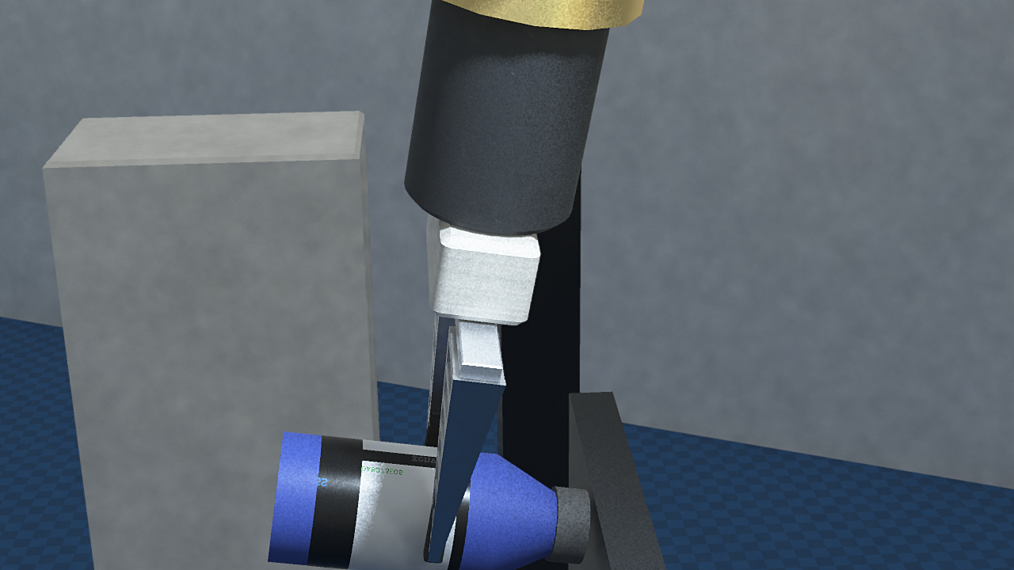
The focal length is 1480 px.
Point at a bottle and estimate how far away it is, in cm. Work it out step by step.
Position in the image: (392, 506)
Edge pixels: (275, 496), (588, 527)
Apparent span = √((588 − 275)² + (527 − 496)²) = 315 px
Real span ≈ 12.3 cm
Distance = focal length × real span / apparent span = 1480 × 12.3 / 315 = 57.8 cm
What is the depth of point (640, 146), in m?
2.49
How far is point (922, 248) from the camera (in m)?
2.36
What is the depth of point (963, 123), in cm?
227.0
